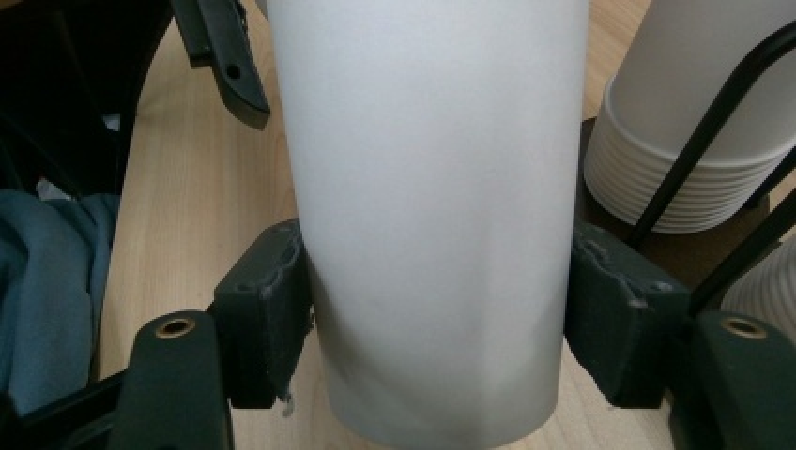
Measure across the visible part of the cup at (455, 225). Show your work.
Physical span: about 5.1 cm
Opposite edges: (301, 225), (571, 225)
Span in pixels = 571 - 301 = 270 px
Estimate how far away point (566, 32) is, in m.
0.06
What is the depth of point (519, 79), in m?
0.06
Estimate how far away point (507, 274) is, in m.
0.07
